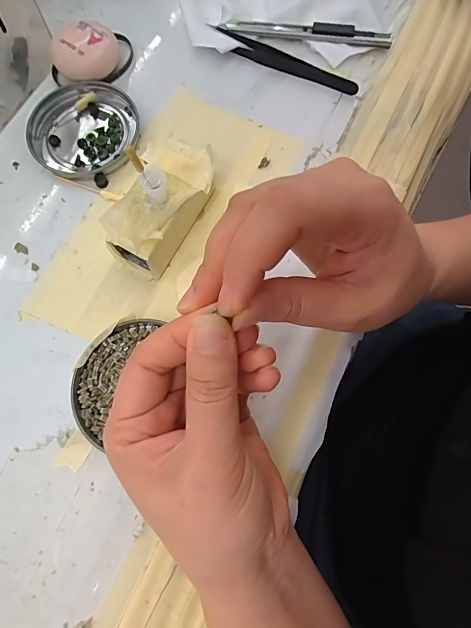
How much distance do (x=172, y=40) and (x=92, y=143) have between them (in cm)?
11.0

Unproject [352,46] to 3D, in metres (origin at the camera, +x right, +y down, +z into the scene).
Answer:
(0.090, -0.205, 0.285)

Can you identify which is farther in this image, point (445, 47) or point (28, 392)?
point (445, 47)

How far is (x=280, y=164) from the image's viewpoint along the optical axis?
0.27m

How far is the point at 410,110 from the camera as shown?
0.27 m

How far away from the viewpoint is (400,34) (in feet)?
0.94

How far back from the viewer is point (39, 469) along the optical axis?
0.712 feet

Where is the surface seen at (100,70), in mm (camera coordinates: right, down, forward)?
(-100, -180, 275)

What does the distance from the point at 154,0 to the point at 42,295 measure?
258mm

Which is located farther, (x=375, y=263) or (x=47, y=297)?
(x=47, y=297)

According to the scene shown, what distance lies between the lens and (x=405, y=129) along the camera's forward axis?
268mm

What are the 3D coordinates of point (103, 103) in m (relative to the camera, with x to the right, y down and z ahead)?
(-0.099, -0.158, 0.280)

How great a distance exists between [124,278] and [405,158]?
21.5cm

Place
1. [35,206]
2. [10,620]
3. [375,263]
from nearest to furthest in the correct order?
1. [375,263]
2. [10,620]
3. [35,206]

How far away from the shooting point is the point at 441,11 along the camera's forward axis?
290 mm

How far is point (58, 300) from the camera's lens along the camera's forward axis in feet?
0.80

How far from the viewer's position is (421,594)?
19.3 cm

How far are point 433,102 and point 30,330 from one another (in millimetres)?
322

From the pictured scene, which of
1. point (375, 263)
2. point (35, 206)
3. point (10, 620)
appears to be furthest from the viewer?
point (35, 206)

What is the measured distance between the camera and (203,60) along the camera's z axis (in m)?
0.29

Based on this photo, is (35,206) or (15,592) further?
(35,206)

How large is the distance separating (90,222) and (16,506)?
0.18 m

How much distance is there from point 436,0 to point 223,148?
8.31 inches
